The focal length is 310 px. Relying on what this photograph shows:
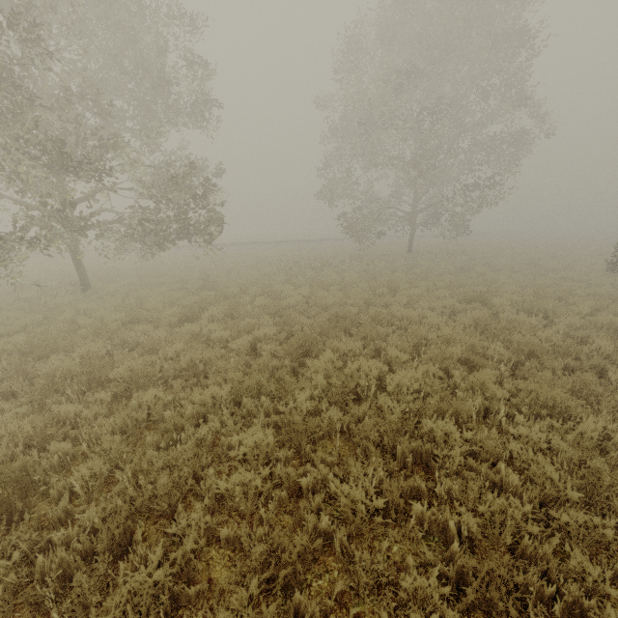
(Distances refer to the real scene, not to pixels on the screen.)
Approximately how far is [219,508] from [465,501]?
3016mm

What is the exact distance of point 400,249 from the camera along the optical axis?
99.7 ft

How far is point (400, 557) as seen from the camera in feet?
10.7

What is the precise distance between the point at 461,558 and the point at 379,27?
25.3 metres

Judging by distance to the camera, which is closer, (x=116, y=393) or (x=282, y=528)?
(x=282, y=528)

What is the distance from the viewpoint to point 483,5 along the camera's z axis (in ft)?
53.5

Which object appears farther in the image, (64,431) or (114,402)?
(114,402)

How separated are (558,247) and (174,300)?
111ft

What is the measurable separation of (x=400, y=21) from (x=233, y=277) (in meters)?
17.5

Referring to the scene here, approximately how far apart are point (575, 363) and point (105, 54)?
19.2m

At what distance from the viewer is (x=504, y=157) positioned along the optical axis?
71.3 feet

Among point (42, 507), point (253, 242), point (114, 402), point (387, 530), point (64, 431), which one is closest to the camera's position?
point (387, 530)

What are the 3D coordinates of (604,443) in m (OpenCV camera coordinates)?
(4.31, 1.96, 4.50)

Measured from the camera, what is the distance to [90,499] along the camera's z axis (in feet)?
13.0

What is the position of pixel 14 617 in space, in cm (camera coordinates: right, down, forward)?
(-268, 281, 281)

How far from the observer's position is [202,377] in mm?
6211

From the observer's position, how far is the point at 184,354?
23.5 ft

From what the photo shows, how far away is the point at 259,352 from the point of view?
7.83 m

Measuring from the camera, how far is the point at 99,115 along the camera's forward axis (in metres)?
10.9

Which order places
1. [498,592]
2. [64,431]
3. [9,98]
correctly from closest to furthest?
[498,592] → [64,431] → [9,98]

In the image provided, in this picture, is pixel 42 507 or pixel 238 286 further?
pixel 238 286
